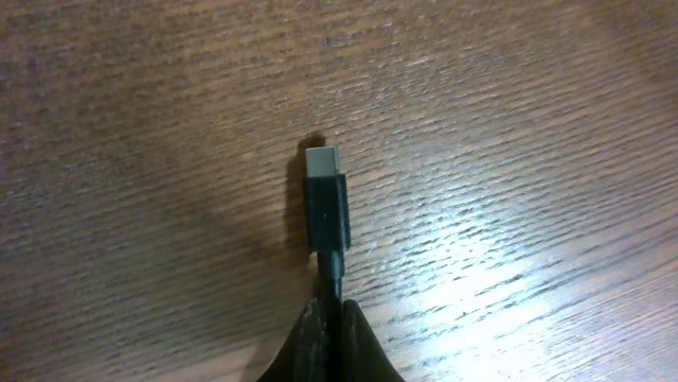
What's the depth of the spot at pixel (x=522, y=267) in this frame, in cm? about 11.4 centimetres
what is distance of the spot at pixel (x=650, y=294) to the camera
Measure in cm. about 13.3 centimetres
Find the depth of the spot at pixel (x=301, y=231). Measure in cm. about 9.3 centimetres
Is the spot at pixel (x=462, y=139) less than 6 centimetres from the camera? no
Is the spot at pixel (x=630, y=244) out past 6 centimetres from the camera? yes
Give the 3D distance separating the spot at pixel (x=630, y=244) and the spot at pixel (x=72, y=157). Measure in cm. about 17.5 centimetres
